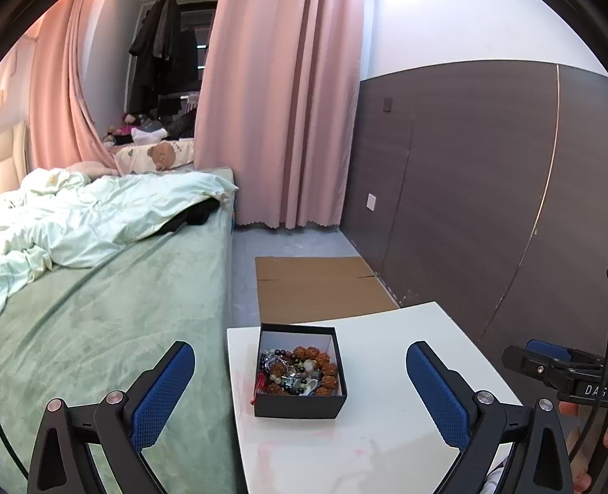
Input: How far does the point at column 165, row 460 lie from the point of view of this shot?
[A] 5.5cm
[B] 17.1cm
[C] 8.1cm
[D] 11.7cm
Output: B
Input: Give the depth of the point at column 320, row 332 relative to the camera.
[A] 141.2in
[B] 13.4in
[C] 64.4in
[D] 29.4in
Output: B
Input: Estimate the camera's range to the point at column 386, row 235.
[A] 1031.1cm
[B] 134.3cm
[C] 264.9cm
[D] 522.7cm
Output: B
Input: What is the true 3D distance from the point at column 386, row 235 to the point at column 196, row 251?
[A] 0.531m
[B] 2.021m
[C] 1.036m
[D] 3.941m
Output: C
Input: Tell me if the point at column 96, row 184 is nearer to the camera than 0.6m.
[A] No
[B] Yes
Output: A
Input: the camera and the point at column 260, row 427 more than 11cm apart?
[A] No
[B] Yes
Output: B
